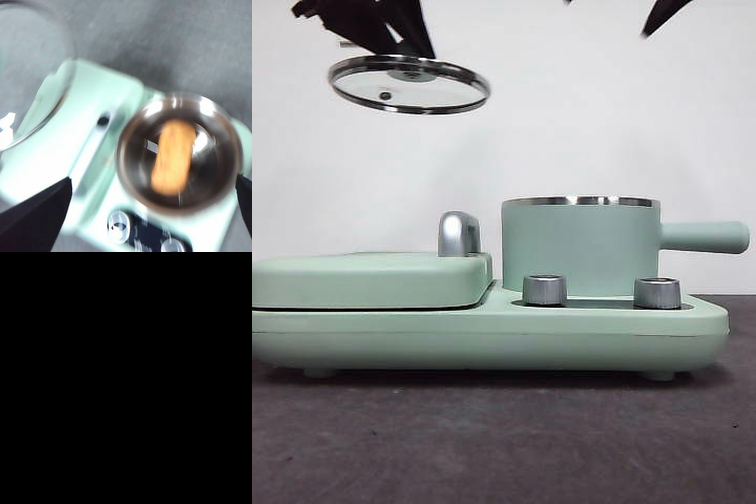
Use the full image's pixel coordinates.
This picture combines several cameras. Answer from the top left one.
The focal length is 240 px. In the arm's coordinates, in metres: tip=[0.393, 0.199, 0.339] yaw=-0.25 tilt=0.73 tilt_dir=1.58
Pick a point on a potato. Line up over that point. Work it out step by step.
Potato: pixel (173, 155)
Where the gripper would land: (186, 198)
Error right in the image ~ -0.013 m
Error up in the image ~ 0.049 m
Image right, in the arm's axes = (cos(yaw), sin(yaw)) = (cos(-0.25), sin(-0.25)) = (0.969, -0.247)
Image up, in the arm's axes = (-sin(yaw), cos(yaw)) = (0.247, 0.969)
Move = error right * image right + error up * image up = -0.013 * (0.969, -0.247) + 0.049 * (0.247, 0.969) = (0.000, 0.051) m
New position = tip + move = (0.393, 0.199) + (0.000, 0.051) = (0.393, 0.250) m
Distance to move = sqrt(0.000**2 + 0.051**2) = 0.051 m
Lined up before the move (within 0.02 m)? 0.051 >= 0.02, so no
